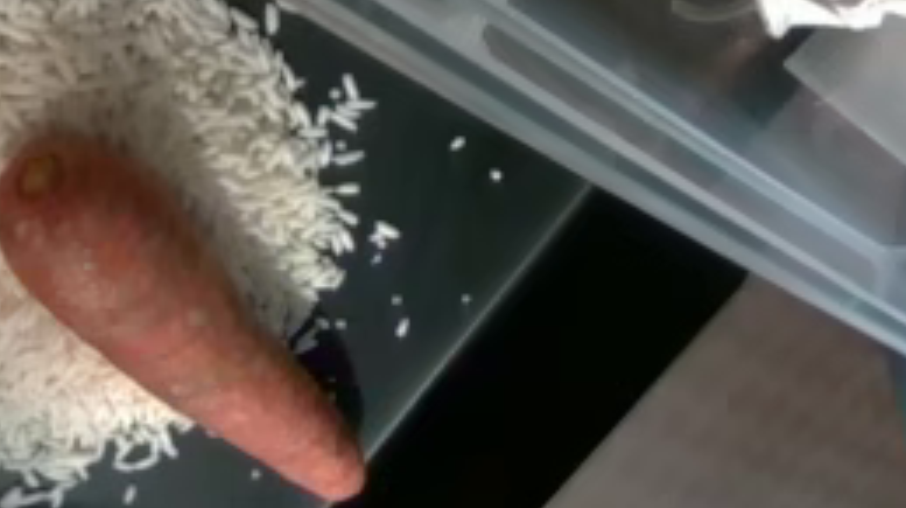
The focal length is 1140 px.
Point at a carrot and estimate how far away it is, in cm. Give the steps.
Location: (106, 257)
Edges: (133, 376), (229, 279)
Apparent span = √((229 - 133)² + (376 - 279)²) = 136 px
Actual span ≈ 2.3 cm
Distance = focal length · actual span / apparent span = 1140 · 2.3 / 136 = 19.3 cm
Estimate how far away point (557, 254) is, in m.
0.266
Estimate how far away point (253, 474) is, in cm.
27.2
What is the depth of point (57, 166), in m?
0.180
